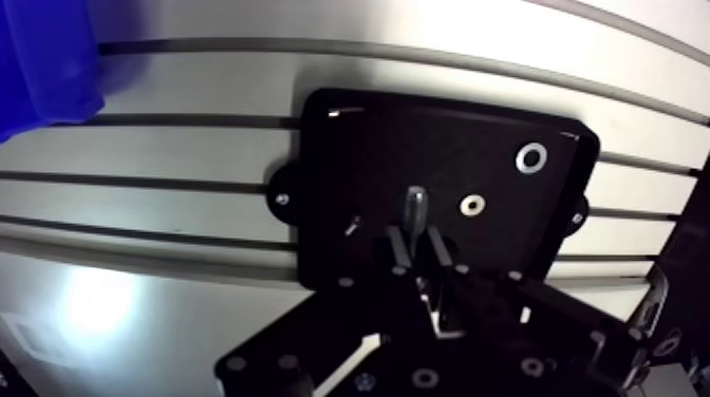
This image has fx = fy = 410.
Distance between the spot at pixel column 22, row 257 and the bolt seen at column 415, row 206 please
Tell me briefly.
That's roughly 36.4 centimetres.
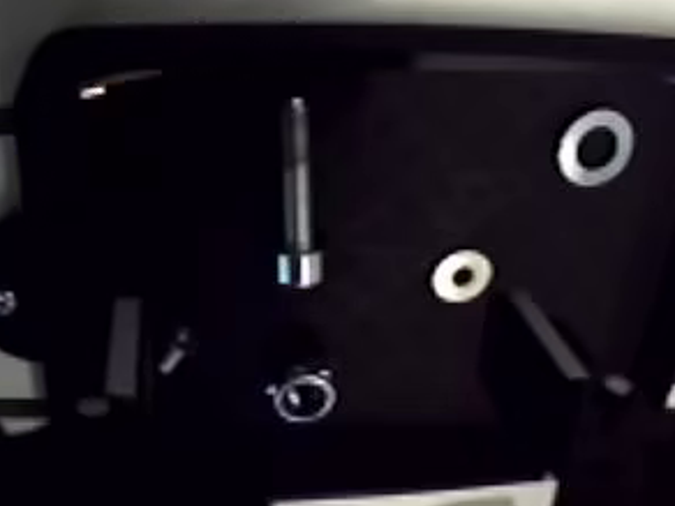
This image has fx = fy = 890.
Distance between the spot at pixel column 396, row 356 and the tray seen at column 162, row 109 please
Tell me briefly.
That's roughly 10.5 centimetres.
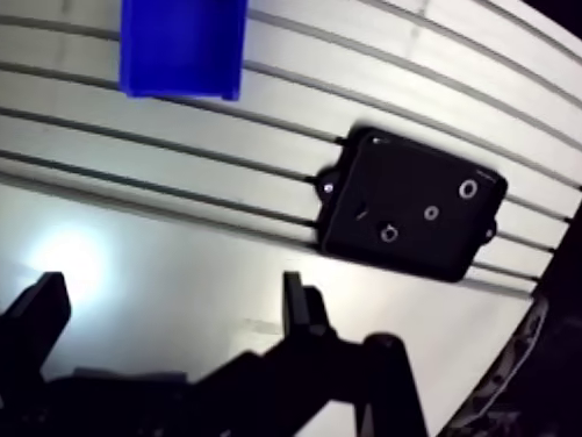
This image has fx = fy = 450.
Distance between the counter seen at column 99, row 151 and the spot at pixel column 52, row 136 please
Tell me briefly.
That's roughly 5.6 centimetres.
